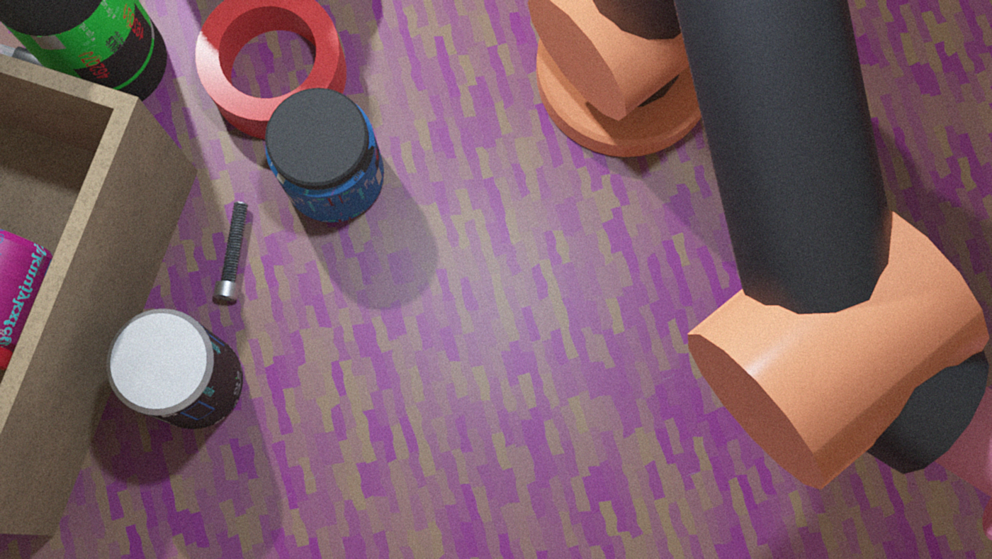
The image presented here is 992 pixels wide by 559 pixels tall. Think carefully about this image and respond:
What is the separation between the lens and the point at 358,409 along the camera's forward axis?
0.991 metres

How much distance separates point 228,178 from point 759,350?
51.9cm

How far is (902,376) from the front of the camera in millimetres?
665

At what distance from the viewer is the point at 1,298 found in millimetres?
938

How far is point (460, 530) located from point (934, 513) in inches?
13.99

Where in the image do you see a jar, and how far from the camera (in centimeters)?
(324,155), 92.9 centimeters

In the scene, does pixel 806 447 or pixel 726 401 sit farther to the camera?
pixel 726 401

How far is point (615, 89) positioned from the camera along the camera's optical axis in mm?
886

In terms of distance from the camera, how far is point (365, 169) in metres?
0.947

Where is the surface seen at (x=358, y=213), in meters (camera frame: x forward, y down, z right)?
(1.013, -0.052, -0.107)

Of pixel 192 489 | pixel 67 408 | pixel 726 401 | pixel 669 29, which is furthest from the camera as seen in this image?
pixel 192 489

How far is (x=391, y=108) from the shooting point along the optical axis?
104.1 centimetres

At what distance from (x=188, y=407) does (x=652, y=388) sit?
0.347 meters

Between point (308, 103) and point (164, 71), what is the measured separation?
177mm

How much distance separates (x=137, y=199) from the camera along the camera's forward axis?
36.38 inches

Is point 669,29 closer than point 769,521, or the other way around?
point 669,29

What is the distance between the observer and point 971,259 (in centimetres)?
101.1

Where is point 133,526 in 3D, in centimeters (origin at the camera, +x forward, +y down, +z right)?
(97.5, 18.6, -27.3)
